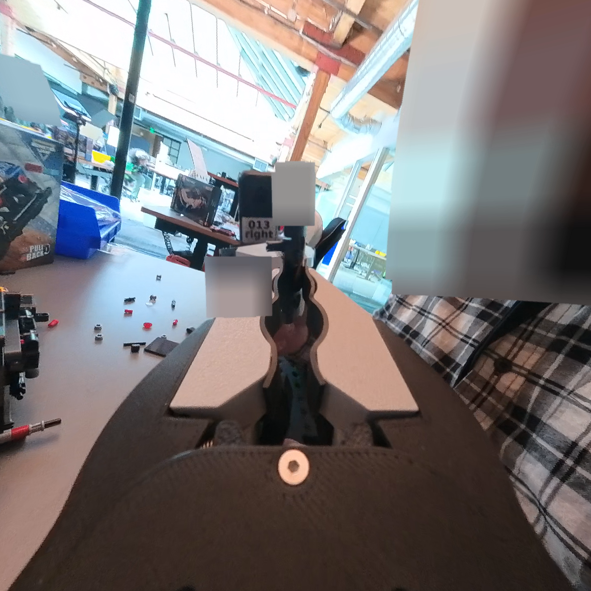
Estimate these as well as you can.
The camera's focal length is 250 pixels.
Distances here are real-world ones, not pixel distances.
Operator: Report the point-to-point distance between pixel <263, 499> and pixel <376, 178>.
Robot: 4.642 m
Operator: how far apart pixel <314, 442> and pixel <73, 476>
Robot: 0.188 m
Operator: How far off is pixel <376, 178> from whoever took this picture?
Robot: 4.047 m
